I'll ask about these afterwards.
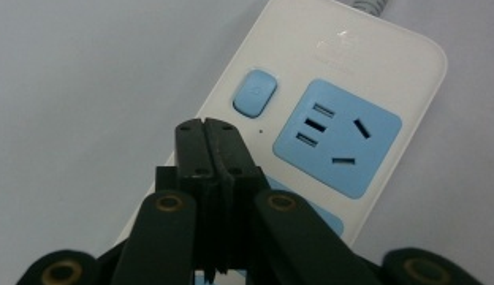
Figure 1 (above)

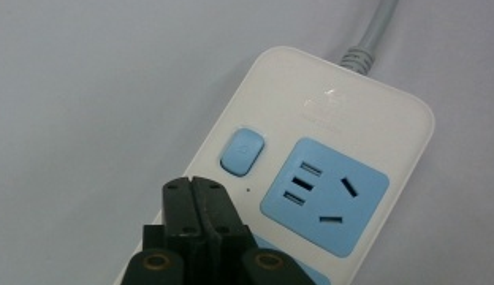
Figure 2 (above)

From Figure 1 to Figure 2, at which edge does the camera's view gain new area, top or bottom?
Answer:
Top.
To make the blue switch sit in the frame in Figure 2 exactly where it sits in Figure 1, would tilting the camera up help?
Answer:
No.
